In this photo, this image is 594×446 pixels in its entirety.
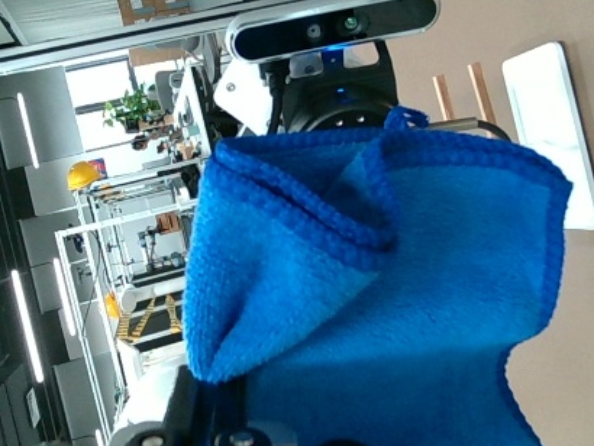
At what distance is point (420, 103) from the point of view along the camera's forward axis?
107.8cm

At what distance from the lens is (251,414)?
145 mm

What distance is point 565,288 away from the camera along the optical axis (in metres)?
0.843

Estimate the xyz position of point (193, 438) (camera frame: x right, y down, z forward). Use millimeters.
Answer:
(-24, 50, 132)

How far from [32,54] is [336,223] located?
115.3 cm

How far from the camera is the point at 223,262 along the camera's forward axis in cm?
13.7

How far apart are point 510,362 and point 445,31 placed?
1.920ft

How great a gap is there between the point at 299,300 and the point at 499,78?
0.805 m

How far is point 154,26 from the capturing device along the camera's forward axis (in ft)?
3.783

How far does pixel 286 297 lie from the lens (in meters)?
0.136

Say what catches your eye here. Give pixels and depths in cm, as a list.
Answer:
- towel (390, 306): 14.5 cm

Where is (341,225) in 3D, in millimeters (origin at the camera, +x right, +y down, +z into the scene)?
(10, 0, 131)

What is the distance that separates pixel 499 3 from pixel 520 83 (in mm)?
119

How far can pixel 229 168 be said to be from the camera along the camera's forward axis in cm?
13.3

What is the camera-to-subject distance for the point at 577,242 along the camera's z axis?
2.607 feet

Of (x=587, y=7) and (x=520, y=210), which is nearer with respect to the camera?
(x=520, y=210)

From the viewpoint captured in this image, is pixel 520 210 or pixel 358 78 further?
pixel 358 78
